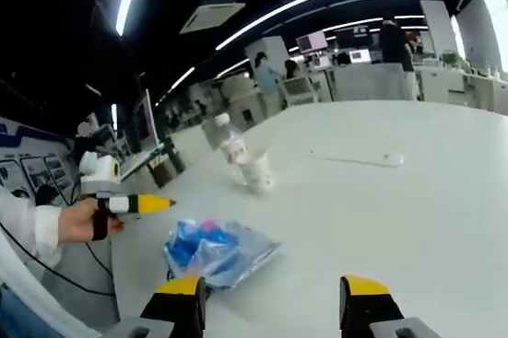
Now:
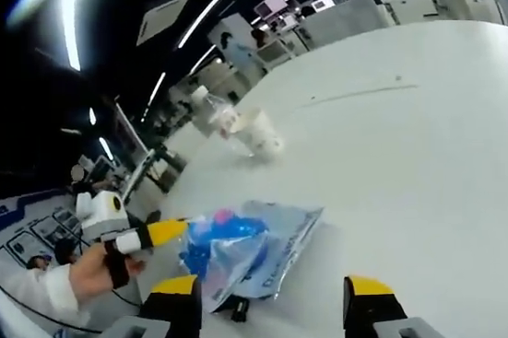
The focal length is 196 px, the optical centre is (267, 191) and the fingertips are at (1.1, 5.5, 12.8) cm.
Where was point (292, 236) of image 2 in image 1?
[256, 255]
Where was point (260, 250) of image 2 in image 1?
[231, 257]
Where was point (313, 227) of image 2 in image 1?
[271, 254]
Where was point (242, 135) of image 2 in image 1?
[244, 168]
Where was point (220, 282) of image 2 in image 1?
[197, 271]
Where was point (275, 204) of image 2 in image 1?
[251, 229]
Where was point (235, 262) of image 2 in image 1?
[211, 259]
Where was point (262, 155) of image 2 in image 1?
[254, 188]
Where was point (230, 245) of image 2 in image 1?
[213, 246]
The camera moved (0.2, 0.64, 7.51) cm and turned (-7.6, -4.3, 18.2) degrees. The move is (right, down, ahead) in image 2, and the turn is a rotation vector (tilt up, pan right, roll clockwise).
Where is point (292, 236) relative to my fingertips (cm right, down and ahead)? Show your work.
In image 1: (256, 255)
Lens distortion: too large to triangulate
Estimated depth ≈ 17.8 cm
Right of the camera = (x − centre x) × depth / focal length = (292 − 267) × 17.8 / 196 = 2.3 cm
Down from the camera = (y − centre y) × depth / focal length = (236 − 191) × 17.8 / 196 = 4.1 cm
From the fingertips = (right, down, depth) − fingertips = (2.3, 4.1, 17.8) − (1.1, 5.5, 12.8) = (1.2, -1.4, 5.0) cm
Between the fingers? no
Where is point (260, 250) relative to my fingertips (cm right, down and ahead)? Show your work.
In image 1: (231, 257)
Lens distortion: too large to triangulate
Estimated depth ≈ 18.4 cm
Right of the camera ≈ -0.7 cm
Down from the camera ≈ 5.7 cm
From the fingertips = (right, down, depth) − fingertips = (-0.7, 5.7, 18.4) − (1.1, 5.5, 12.8) = (-1.8, 0.2, 5.6) cm
Between the fingers? no
